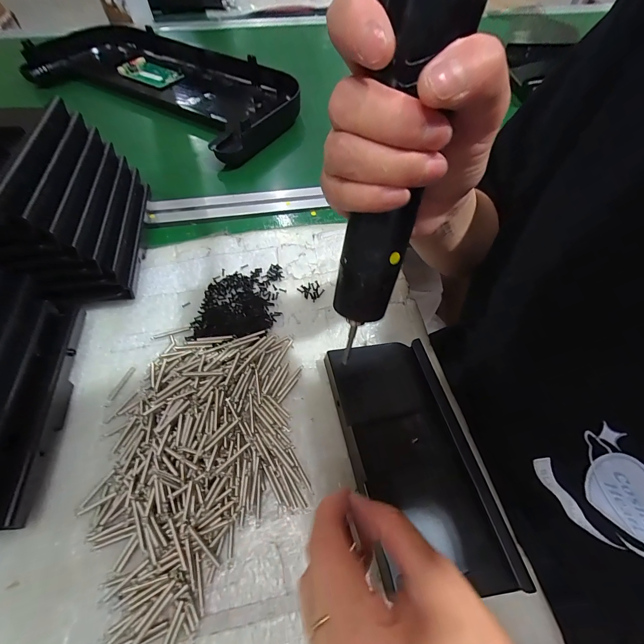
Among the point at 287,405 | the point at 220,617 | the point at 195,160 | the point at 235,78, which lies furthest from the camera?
the point at 235,78

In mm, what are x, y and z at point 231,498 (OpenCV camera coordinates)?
(-63, 122, 221)

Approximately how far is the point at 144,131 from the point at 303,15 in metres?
0.548

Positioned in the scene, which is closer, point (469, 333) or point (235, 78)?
point (469, 333)

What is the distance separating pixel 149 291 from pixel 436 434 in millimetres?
293

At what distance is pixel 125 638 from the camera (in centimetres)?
18.7

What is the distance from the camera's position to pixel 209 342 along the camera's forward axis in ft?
0.926

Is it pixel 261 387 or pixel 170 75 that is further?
pixel 170 75

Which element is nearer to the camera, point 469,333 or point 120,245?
point 469,333

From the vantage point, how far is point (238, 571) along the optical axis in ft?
0.676

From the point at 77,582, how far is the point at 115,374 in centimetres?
14.3

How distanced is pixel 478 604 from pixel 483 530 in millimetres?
86

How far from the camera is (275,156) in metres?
0.470

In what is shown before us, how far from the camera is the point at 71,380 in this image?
10.73 inches

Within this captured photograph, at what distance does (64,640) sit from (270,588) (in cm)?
12.1

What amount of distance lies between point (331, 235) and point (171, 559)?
315 millimetres

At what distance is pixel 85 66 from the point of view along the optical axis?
57.1 centimetres

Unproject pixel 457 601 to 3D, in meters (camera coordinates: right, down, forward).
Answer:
(0.055, 0.113, 0.130)

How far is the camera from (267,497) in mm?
227

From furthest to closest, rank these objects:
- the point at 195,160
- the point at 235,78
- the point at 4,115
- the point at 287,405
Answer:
1. the point at 235,78
2. the point at 195,160
3. the point at 4,115
4. the point at 287,405

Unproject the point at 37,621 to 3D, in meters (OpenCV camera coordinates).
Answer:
(-0.171, 0.180, 0.193)

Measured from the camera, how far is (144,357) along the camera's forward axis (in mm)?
285

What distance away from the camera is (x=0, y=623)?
0.629 ft
